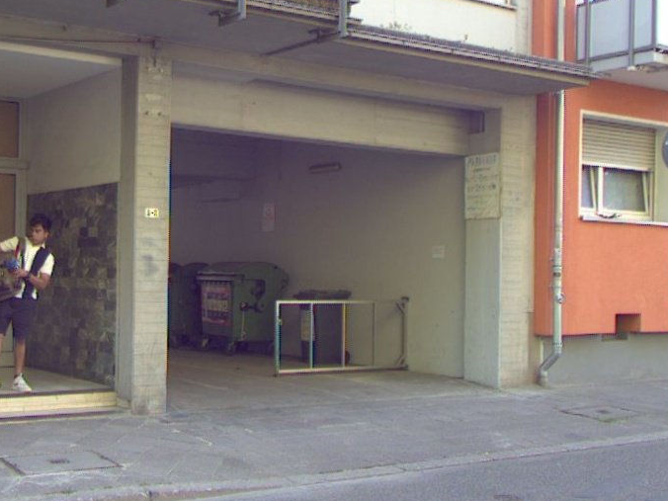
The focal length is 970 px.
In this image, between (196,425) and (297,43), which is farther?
(297,43)

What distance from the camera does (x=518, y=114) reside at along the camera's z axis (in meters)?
13.1

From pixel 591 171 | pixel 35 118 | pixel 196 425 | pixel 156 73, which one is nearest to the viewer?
pixel 196 425

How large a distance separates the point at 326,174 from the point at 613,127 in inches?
158

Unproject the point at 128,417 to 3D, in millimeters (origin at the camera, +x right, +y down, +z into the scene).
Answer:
(-1893, 1493, 8835)

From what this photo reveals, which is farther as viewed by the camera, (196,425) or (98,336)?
(98,336)

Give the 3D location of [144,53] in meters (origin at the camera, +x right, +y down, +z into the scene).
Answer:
(-1.84, -1.85, 9.34)

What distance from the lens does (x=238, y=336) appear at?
53.7 ft

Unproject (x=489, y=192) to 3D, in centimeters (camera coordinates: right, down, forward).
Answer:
(186, -70, 1283)

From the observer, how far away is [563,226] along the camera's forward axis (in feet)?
43.9

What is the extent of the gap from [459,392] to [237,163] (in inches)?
253

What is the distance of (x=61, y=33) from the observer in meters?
8.75

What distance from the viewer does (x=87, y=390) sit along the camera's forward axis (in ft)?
30.3

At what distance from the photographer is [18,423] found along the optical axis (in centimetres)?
813

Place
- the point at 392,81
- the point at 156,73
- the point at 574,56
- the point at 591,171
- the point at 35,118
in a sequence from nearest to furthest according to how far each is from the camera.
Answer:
the point at 156,73, the point at 35,118, the point at 392,81, the point at 574,56, the point at 591,171

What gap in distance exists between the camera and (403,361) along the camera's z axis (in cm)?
1405

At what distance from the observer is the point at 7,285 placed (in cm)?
861

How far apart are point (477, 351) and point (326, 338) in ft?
8.17

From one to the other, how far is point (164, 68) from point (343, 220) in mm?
5425

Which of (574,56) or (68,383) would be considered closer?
(68,383)

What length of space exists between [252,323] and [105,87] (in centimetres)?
654

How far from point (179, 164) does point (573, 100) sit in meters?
5.97

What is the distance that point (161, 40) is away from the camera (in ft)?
31.1
